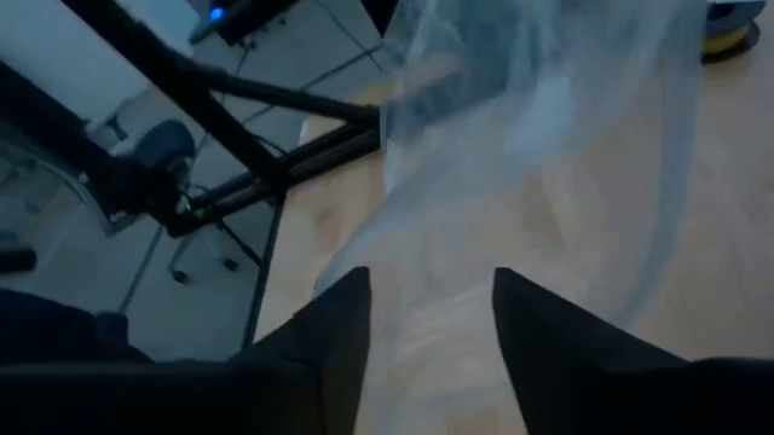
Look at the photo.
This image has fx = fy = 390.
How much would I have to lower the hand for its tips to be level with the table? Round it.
0.24 meters
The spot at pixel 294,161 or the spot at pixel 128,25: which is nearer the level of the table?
the spot at pixel 294,161
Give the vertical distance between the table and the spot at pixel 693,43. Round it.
0.02 meters
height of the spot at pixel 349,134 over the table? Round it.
0.02 meters
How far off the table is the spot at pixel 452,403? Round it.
0.00 meters
